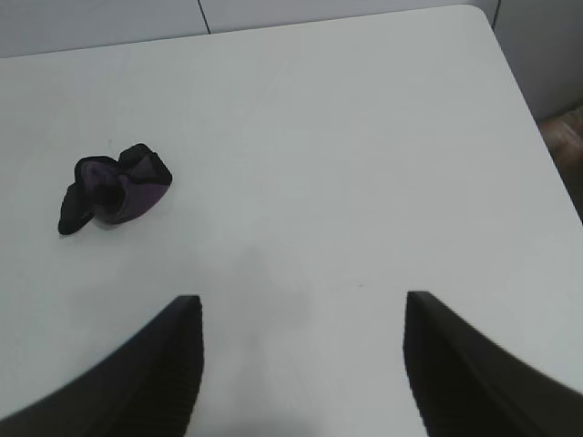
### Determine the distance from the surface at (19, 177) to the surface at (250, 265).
10.8 inches

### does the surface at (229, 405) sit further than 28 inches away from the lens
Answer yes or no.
No

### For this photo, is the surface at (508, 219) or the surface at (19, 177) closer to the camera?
The surface at (508, 219)

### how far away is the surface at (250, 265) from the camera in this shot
15.8 inches

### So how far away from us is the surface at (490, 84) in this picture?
20.6 inches

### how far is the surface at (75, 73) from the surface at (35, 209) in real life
8.8 inches

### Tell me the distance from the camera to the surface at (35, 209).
18.1 inches

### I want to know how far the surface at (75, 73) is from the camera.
23.6 inches

